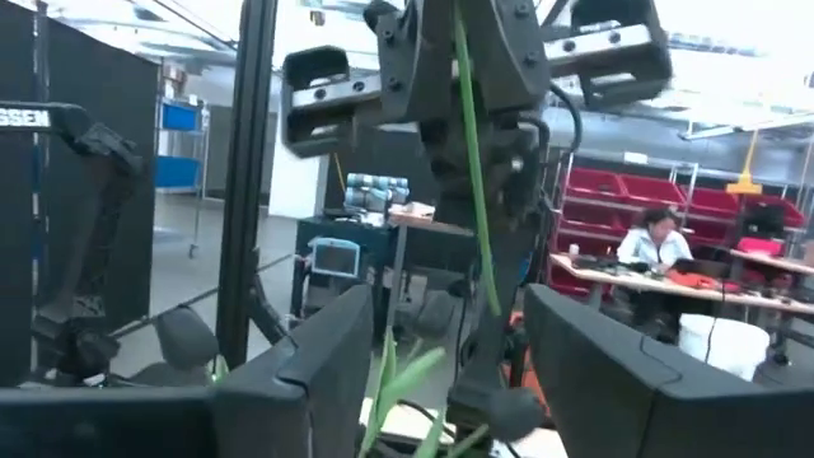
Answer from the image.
For the jaws to point directly at the green stem at pixel [462, 50], the camera frame direction is up.
The left/right gap between the gripper fingers and the green stem at pixel [462, 50] measures 0.01 metres right.
For the fingertips to be even with the green stem at pixel [462, 50], the arm must advance 0.08 metres.
